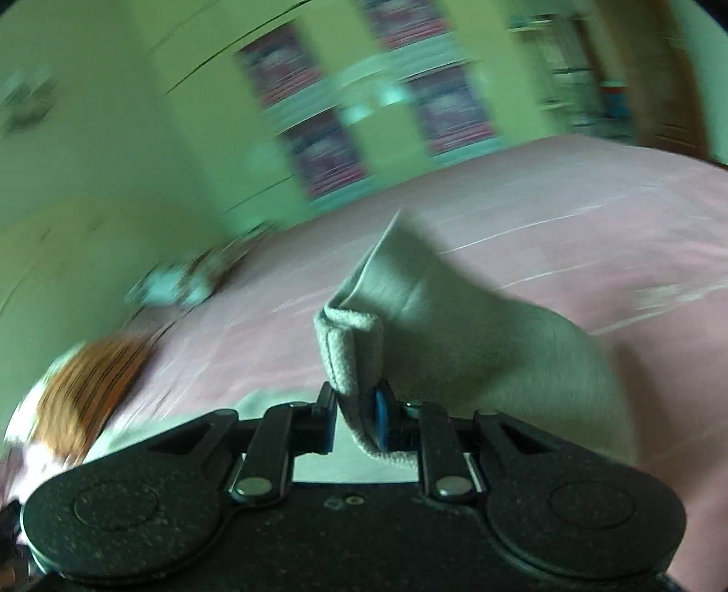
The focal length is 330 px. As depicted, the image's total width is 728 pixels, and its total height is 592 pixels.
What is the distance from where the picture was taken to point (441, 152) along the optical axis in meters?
1.64

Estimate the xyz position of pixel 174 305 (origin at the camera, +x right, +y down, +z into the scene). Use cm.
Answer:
(-62.1, -1.7, 103.9)

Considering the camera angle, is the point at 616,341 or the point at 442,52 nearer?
the point at 616,341

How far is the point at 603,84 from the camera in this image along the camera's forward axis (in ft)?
9.45

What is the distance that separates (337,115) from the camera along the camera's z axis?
1.61m

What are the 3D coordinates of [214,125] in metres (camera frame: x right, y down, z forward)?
(-0.860, -1.129, 1.703)

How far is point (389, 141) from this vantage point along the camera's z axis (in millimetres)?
1653

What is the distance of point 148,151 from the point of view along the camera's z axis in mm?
1463

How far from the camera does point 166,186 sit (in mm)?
1558

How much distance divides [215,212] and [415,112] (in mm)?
1327

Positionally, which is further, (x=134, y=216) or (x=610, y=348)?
(x=134, y=216)

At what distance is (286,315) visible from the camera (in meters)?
0.64

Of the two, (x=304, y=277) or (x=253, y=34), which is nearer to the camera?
(x=304, y=277)

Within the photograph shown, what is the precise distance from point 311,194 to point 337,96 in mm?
597

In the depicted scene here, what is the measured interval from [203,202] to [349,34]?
1297mm

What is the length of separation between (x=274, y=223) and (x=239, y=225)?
0.25 meters

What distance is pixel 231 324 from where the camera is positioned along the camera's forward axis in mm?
732
